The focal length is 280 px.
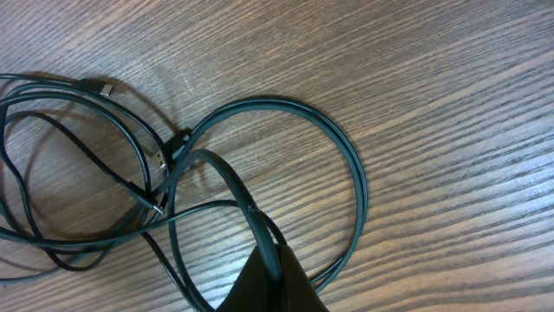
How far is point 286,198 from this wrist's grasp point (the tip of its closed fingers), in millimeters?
87

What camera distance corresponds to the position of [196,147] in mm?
182

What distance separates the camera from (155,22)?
0.17 m

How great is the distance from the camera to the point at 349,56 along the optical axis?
154mm

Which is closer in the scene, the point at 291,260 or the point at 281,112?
the point at 291,260

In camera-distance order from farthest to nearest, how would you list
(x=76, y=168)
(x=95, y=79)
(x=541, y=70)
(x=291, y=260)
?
(x=76, y=168) > (x=95, y=79) > (x=541, y=70) > (x=291, y=260)

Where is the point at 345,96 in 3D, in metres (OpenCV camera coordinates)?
(0.041, -0.033, 0.159)

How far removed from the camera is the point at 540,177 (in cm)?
15.4

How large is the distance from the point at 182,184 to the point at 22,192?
13.2cm

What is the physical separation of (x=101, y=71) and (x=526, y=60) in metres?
0.24

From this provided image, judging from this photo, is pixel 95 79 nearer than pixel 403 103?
No

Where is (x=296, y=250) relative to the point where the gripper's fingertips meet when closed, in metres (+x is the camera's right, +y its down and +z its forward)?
(0.015, 0.029, 0.095)

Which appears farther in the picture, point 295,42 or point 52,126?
point 52,126

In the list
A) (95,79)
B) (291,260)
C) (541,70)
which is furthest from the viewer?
(95,79)

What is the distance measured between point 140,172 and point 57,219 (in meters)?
0.09

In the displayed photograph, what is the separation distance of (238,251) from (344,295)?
0.261 ft

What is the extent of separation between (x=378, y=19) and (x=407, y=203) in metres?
0.11

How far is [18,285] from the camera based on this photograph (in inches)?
9.54

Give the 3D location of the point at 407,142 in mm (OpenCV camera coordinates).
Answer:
(76, -7, 160)

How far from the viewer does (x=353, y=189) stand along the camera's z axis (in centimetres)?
17.3

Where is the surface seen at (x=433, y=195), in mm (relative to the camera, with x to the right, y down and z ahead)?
(94, 24, 166)

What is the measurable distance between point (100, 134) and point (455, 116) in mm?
221

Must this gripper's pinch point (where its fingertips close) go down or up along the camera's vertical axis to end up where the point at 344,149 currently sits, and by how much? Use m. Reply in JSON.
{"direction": "up", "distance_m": 0.038}

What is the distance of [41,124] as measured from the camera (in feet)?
0.64

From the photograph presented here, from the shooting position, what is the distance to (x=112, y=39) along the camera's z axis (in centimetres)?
17.2

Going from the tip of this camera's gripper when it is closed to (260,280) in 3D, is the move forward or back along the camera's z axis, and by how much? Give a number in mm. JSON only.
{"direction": "back", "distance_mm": 26}

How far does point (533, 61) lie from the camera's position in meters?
0.14
